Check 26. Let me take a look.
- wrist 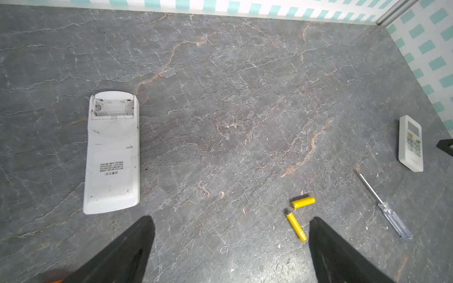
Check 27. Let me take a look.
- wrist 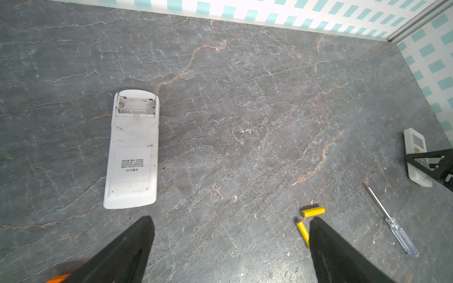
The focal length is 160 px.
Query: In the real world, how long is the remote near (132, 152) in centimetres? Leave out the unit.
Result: 14.7
